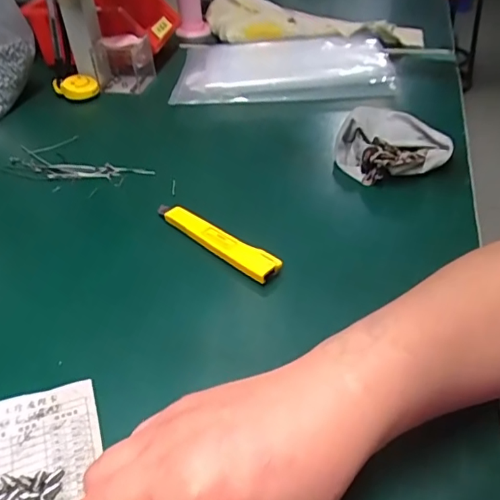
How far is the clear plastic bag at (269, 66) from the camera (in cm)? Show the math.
Edge pixels: (179, 75), (394, 66)
Real size ≈ 27.6 cm
Size in the image = sqrt((394 - 179)^2 + (75 - 66)^2) = 215 px
Focal length ≈ 500 px
Depth = focal length * real size / size in the image = 500 * 27.6 / 215 = 64.2 cm
